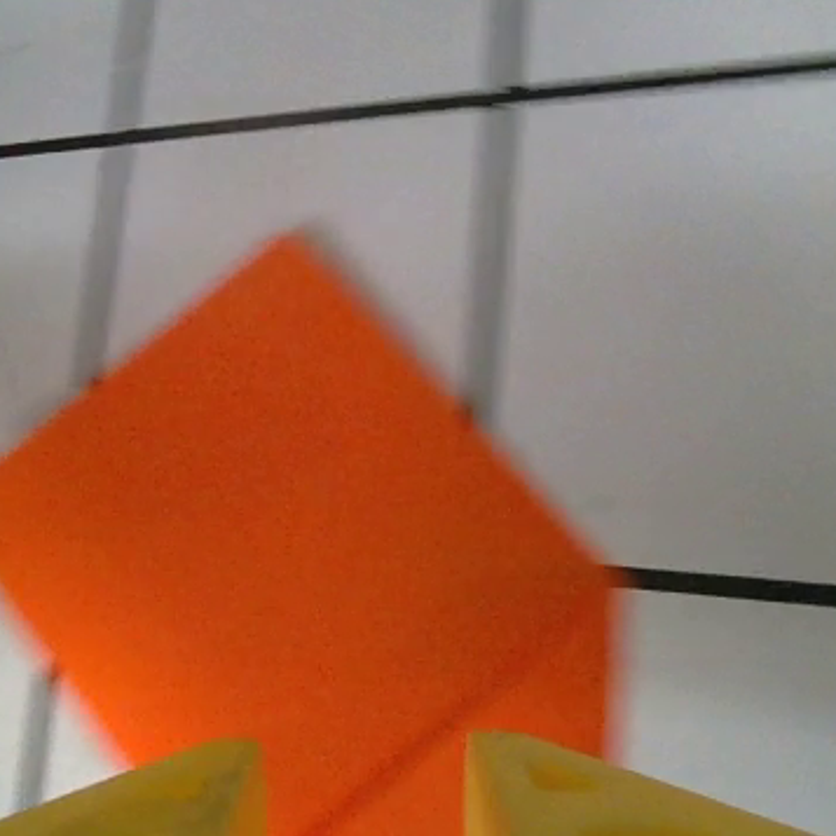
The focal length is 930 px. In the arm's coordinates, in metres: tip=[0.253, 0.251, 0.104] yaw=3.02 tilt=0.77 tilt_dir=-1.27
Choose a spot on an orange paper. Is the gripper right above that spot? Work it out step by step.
Orange paper: at (265, 539)
Spot straight below the gripper: (541, 721)
Error right in the image ≈ -0.057 m
Error up in the image ≈ 0.038 m
Image right, in the arm's axes = (cos(yaw), sin(yaw)) = (cos(3.02), sin(3.02)) = (-0.993, 0.121)
Image up, in the arm's axes = (-sin(yaw), cos(yaw)) = (-0.121, -0.993)
Move = error right × image right + error up × image up = -0.057 × (-0.993, 0.121) + 0.038 × (-0.121, -0.993) = (0.052, -0.045) m
Goal = tip + move = (0.253, 0.251) + (0.052, -0.045) = (0.305, 0.206) m
Length of the move = √(0.052² + (-0.045)²) = 0.069 m
Lined up (within 0.02 m)? 0.069 ≥ 0.02, so no
